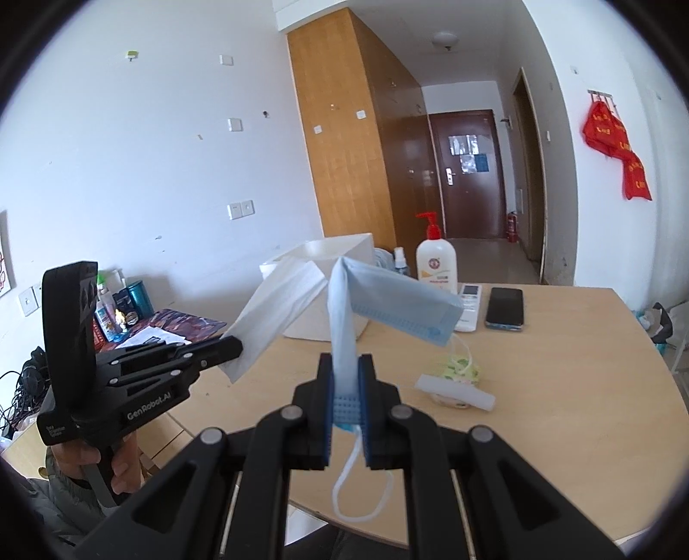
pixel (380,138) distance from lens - 62 in
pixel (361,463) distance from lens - 10 in
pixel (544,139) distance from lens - 54 in
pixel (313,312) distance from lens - 19 in
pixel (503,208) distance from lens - 132 in
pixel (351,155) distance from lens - 66 in
